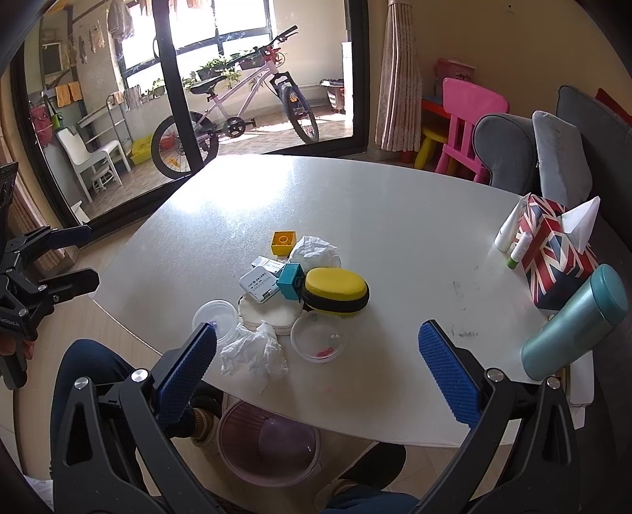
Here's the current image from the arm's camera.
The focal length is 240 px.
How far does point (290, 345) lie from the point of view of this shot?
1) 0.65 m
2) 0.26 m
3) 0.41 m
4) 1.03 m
2

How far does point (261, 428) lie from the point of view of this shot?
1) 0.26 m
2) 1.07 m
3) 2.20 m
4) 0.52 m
4

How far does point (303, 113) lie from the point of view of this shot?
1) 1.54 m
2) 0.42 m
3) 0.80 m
1

